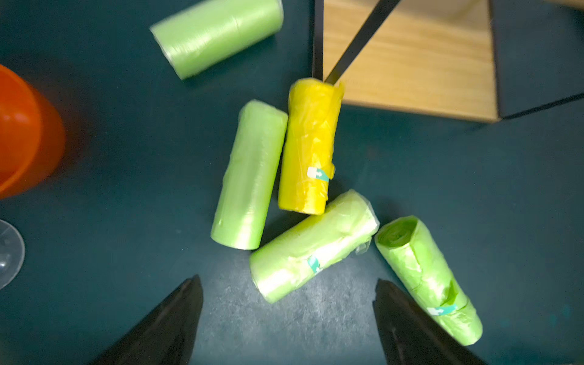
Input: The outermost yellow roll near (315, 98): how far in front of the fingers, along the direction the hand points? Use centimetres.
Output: Approx. 16.4 cm.
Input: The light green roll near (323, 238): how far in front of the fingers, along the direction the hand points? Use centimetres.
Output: Approx. 9.7 cm.
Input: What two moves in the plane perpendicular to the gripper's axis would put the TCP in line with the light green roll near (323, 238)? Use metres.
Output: Right by 0.035 m, down by 0.058 m.
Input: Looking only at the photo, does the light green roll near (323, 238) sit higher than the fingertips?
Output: Yes.
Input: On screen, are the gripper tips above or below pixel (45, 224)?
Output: Below.
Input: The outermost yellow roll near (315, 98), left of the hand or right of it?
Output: Right.
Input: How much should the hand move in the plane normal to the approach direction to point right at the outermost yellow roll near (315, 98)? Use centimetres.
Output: Right by 2.7 cm, up by 6.0 cm.
